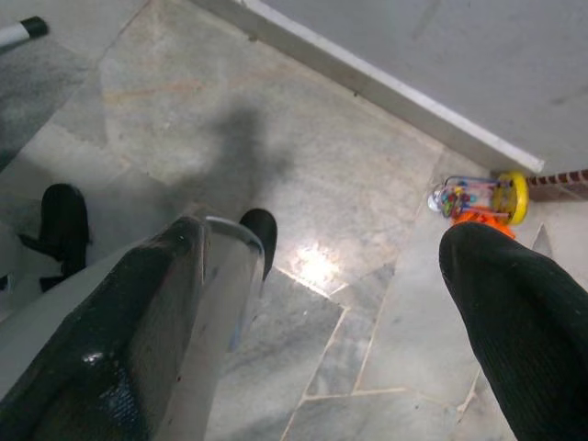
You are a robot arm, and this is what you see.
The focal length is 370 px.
Prompt: For this image, determine the depth of pixel 158,59. In centimeters, please. Leave out the unit.
Response: 63.2

Prompt: Find the depth of the floor seen at 276,119. In centimeters, please. Leave out the unit.
Response: 63.5

Prompt: How far back from the lens is pixel 393,316? In centimeters, please. Leave out the unit.
Response: 64.2

Prompt: what depth is the toy seen at 477,197 at
In centimeters, please. Leave out the unit.
Response: 63.5

Prompt: pixel 109,286 vs pixel 286,395, which is further away
Response: pixel 286,395

Prompt: Calculate the distance from the floor seen at 276,119 to pixel 158,59. In centimeters, please. Leave out the unit.
Response: 22.5

Prompt: If I drew a straight line from the toy seen at 477,197 to pixel 393,316, how long would it be? In centimeters, please. Leave out the unit.
Response: 25.0

Prompt: What is the distance between the camera and pixel 490,375? In centimeters, please. Leave out the unit.
Response: 7.9

